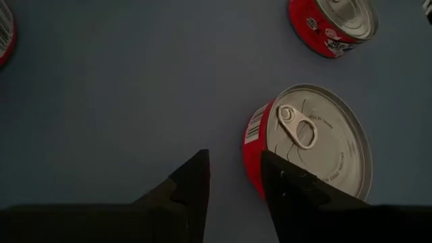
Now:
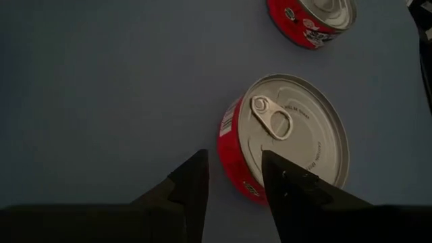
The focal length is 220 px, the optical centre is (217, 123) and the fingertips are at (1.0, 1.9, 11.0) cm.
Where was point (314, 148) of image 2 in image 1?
[337, 158]
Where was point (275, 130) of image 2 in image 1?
[300, 139]
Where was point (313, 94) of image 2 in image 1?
[337, 104]
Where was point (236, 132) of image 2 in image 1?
[264, 141]
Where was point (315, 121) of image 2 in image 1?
[339, 131]
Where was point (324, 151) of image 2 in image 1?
[347, 161]
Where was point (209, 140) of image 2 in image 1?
[231, 145]
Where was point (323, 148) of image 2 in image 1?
[346, 158]
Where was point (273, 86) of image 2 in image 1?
[298, 95]
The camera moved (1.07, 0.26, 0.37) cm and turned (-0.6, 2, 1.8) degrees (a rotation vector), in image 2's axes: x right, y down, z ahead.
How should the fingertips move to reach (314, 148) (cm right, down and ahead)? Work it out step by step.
In image 1: (337, 158)
Lens distortion: small
Without the rotation = (337, 158) rotated by (0.6, -2, -1.8) degrees = (328, 151)
Parallax in x = 328 − 314 = 14 px
Pixels from centre = 328 − 217 = 111 px
Depth = (focal length × move right − pixels from centre × move ahead) / parallax = (220 × 1.07 − 111 × 0.37) / 14 = (235.4 − 41.07) / 14 = 194.33 / 14 = 13.9 cm
Right of the camera = (x − centre x) × depth / focal length = (314 − 217) × 13.9 / 220 = 6.1 cm
Down from the camera = (y − centre y) × depth / focal length = (148 − 123) × 13.9 / 220 = 1.6 cm
From the fingertips = (right, down, depth) − fingertips = (6.1, 1.6, 13.9) − (1.0, 1.9, 11.0) = (5.1, -0.3, 2.9) cm
Between the fingers? no
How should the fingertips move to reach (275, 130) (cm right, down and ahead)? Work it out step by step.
In image 1: (300, 139)
Lens distortion: small
Without the rotation = (300, 139) rotated by (0.6, -2, -1.8) degrees = (292, 134)
Parallax in x = 292 − 275 = 17 px
Pixels from centre = 292 − 217 = 75 px
Depth = (focal length × move right − pixels from centre × move ahead) / parallax = (220 × 1.07 − 75 × 0.37) / 17 = (235.4 − 27.75) / 17 = 207.65 / 17 = 12.2 cm
Right of the camera = (x − centre x) × depth / focal length = (275 − 217) × 12.2 / 220 = 3.2 cm
Down from the camera = (y − centre y) × depth / focal length = (130 − 123) × 12.2 / 220 = 0.4 cm
From the fingertips = (right, down, depth) − fingertips = (3.2, 0.4, 12.2) − (1.0, 1.9, 11.0) = (2.2, -1.5, 1.2) cm
Between the fingers? no
